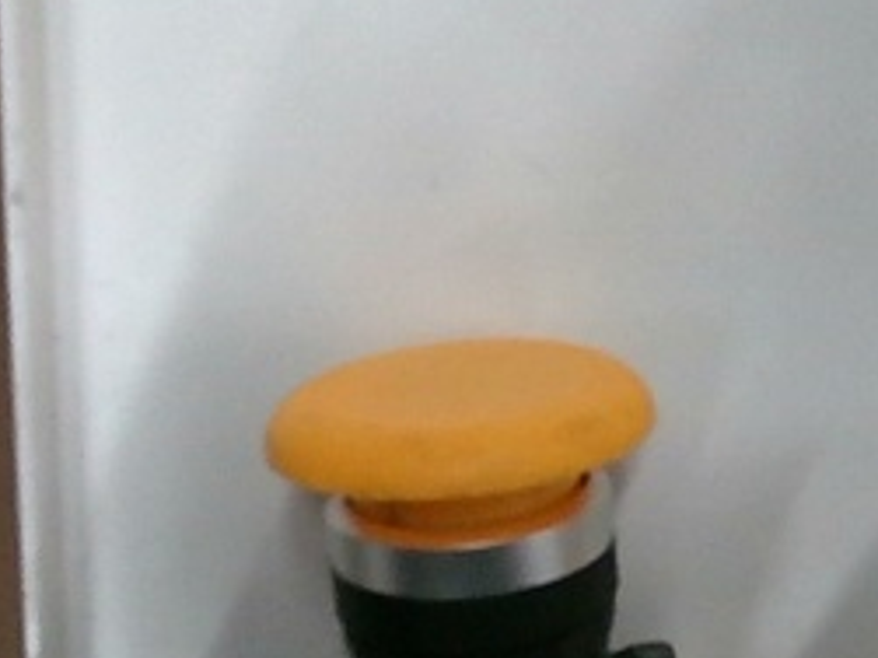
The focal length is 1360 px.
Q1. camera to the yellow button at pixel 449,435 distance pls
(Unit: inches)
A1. 6.9 in

